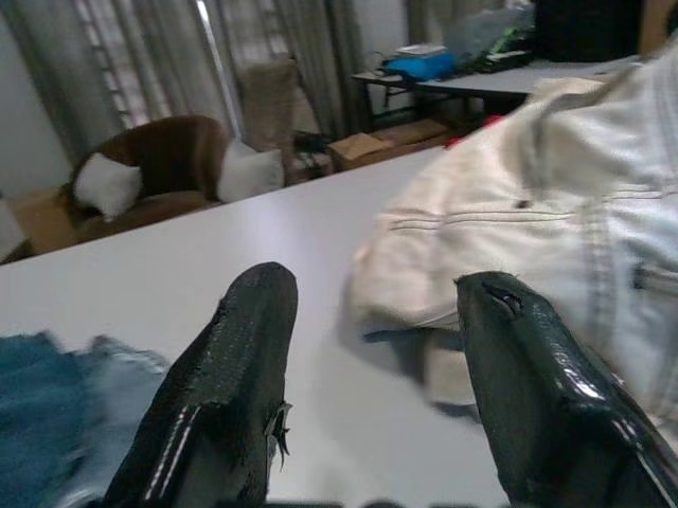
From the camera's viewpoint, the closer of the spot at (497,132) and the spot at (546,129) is the spot at (546,129).
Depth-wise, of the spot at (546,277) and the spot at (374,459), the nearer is the spot at (546,277).
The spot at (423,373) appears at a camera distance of 296 mm.
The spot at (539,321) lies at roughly 71 mm from the camera.
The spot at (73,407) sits 288 mm from the camera.
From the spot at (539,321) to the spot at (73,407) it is 317 mm.
